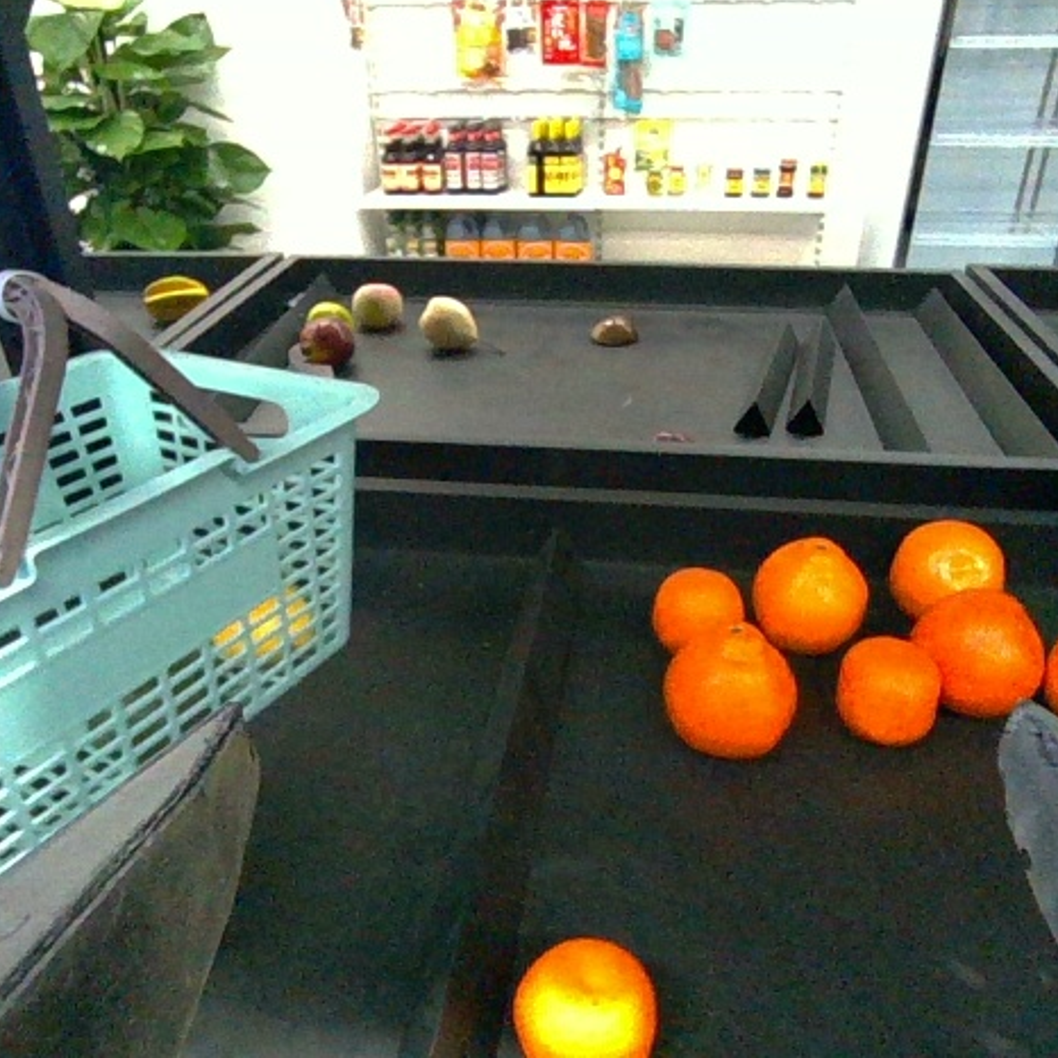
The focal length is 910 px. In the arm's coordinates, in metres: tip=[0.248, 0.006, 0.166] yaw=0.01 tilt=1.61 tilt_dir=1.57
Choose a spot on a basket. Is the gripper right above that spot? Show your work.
Basket: at (37, 627)
Spot straight below the gripper: below the image
Offset right in the image ≈ -0.236 m
Offset up in the image ≈ 0.259 m
Image right, in the arm's axes = (cos(yaw), sin(yaw)) = (cos(0.01), sin(0.01)) = (1.000, 0.010)
Image up, in the arm's axes = (-sin(yaw), cos(yaw)) = (-0.010, 1.000)
Move = offset right · image right + offset up · image up = -0.236 · (1.000, 0.010) + 0.259 · (-0.010, 1.000) = (-0.239, 0.257) m
Goal = tip + move = (0.248, 0.006) + (-0.239, 0.257) = (0.009, 0.263) m
Length of the move = √((-0.239)² + 0.257²) = 0.351 m
Lined up (within 0.02 m)? 0.351 ≥ 0.02, so no
